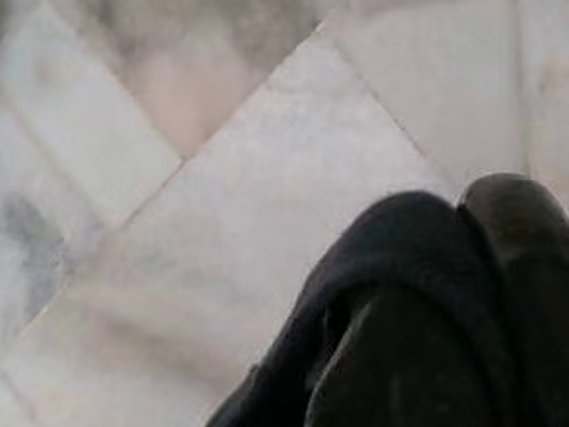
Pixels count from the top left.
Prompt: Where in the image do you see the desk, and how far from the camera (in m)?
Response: not in view

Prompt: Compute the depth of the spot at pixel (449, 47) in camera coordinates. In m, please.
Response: 0.814 m

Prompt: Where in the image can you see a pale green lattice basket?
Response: not in view

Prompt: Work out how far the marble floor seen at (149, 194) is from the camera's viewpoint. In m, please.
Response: 0.807 m

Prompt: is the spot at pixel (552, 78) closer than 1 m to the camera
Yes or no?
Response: yes

